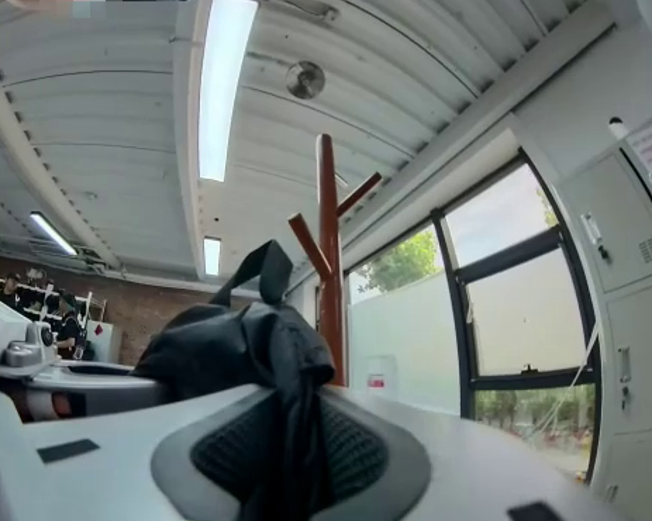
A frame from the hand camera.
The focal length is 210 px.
Estimate depth: pixel (433, 152).
168 cm
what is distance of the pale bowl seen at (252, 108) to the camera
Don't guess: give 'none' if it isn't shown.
none
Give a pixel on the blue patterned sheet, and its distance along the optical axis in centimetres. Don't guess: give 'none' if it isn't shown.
none
Locate a coat rack and estimate the distance from the camera (centimetres). Don't guess: give 'none' if it isn't shown.
(328, 255), 29 cm
